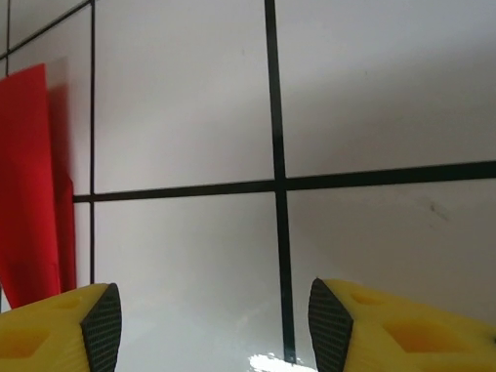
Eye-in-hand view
Q1. Check: the layered red paper near column 15, row 125 lies to the left of the end effector? (yes/no)
A1. Yes.

Q2. Checking: how far is the layered red paper near column 15, row 125 from my camera right now?
A2. 21.2 centimetres.

